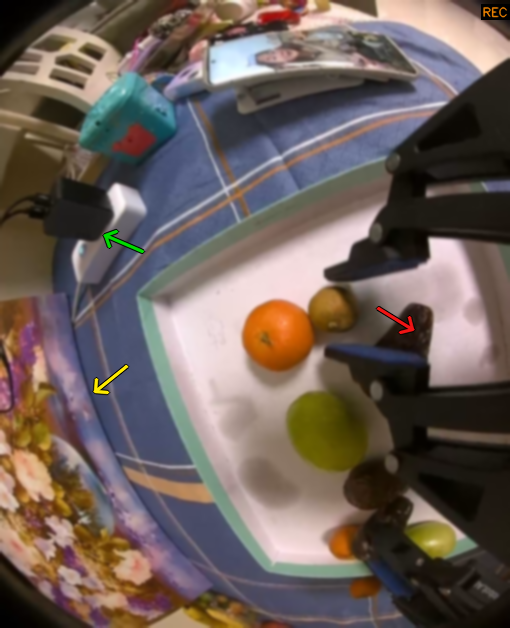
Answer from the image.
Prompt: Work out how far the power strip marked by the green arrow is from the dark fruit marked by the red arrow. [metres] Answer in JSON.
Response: {"value_m": 0.256}

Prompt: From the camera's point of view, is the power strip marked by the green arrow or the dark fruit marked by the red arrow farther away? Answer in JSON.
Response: {"value": "power strip"}

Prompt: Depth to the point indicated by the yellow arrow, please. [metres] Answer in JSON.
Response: {"value_m": 0.250}

